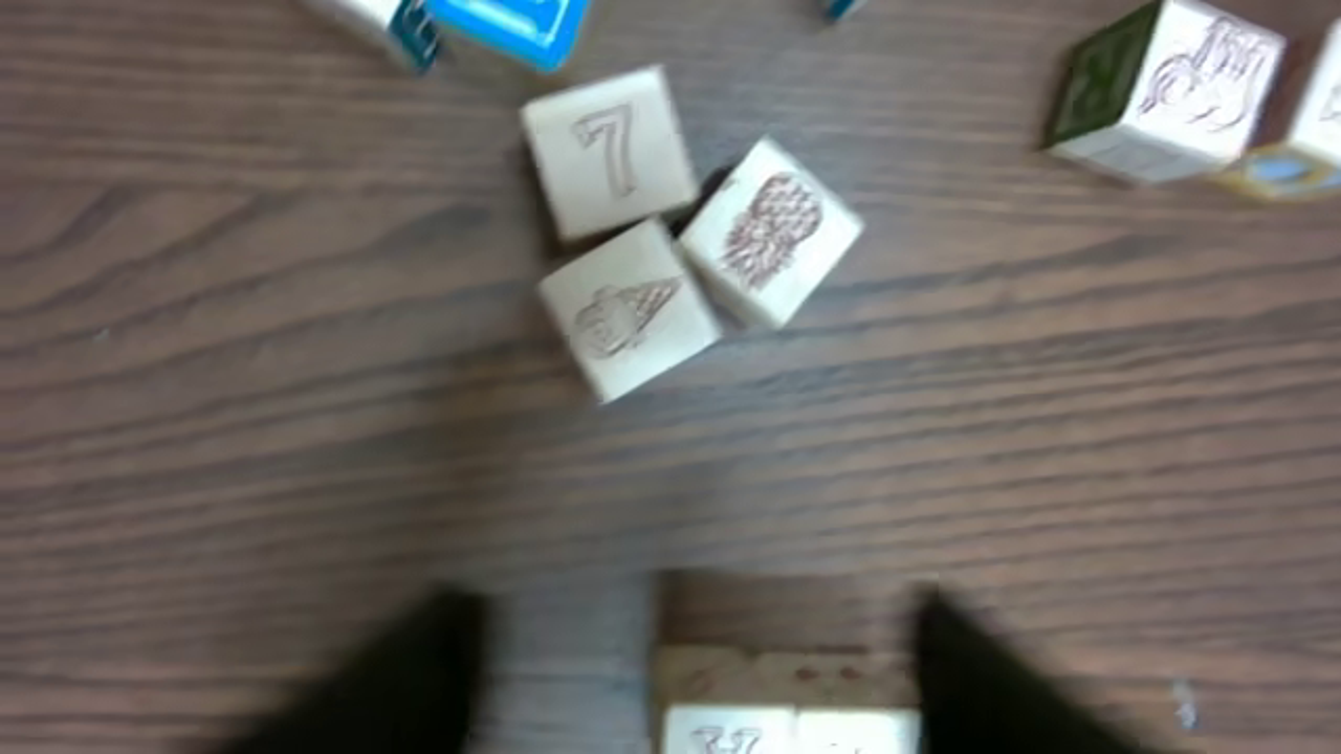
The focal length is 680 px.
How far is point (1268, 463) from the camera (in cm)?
19.7
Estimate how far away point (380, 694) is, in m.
0.078
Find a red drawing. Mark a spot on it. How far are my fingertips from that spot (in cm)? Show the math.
Where the fingertips would meet: pixel (666, 619), depth ≈ 9.5 cm
Red drawing: pixel (780, 220), depth ≈ 14.8 cm
Forward = object depth − fingertip depth = 14.8 − 9.5 = 5.3 cm
Right of the fingertips ≈ 2.4 cm
Down from the fingertips ≈ -6.8 cm
Straight-line distance = √(forward² + right² + down²) = √(5.3² + 2.4² + (-6.8)²) = 8.9 cm
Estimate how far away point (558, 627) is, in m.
0.183
